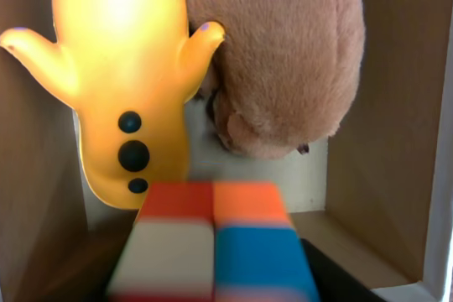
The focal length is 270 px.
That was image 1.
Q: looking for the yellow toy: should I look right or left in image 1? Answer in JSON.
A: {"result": "left"}
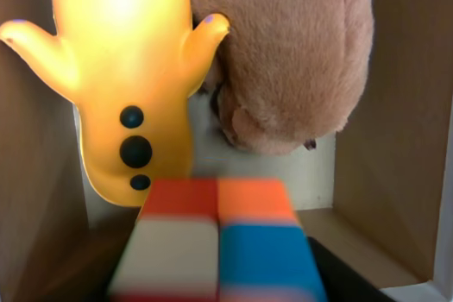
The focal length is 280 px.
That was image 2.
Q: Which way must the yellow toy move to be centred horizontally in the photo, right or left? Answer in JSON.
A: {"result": "right"}
